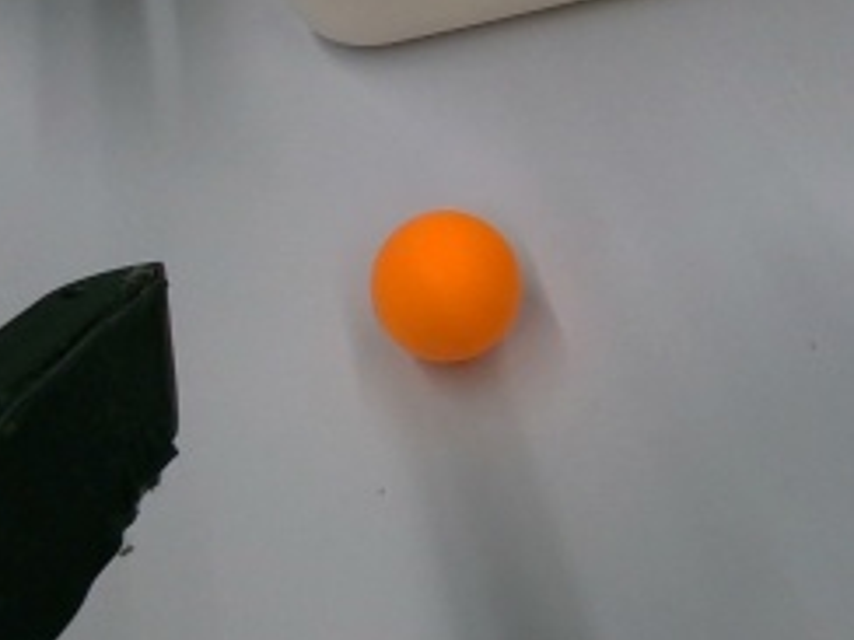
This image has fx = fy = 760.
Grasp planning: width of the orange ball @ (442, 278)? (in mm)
Around 37mm across.

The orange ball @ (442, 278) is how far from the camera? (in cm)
I'd say 18.6cm.

